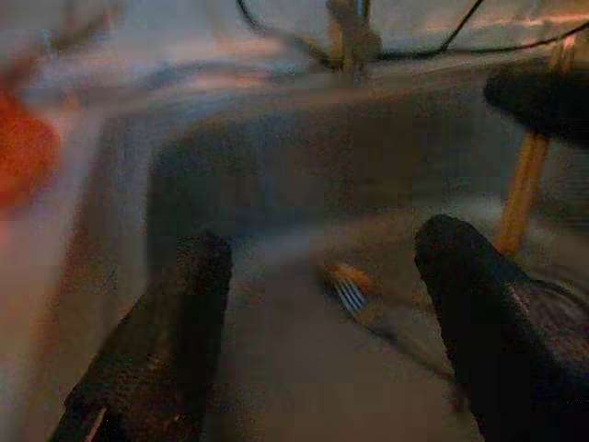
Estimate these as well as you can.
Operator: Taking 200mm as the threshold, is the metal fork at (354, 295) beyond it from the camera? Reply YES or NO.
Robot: YES
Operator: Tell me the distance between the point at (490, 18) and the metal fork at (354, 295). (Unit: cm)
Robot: 42.5cm
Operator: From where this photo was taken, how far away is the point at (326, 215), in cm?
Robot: It's roughly 44.9cm from the lens.
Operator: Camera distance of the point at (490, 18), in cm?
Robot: Roughly 50.8cm from the viewpoint.
